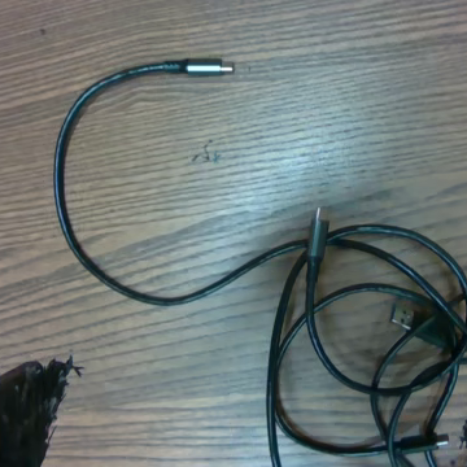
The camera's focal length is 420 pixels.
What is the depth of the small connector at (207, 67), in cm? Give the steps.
Actual size ≈ 3.0 cm
Opposite edges: (186, 67), (234, 67)
Size in the image = 234 - 186 = 48 px
Distance = focal length · actual size / size in the image = 420 · 3.0 / 48 = 26.2 cm
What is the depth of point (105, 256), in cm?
28.5
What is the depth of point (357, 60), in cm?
26.0
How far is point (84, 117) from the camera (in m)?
0.28
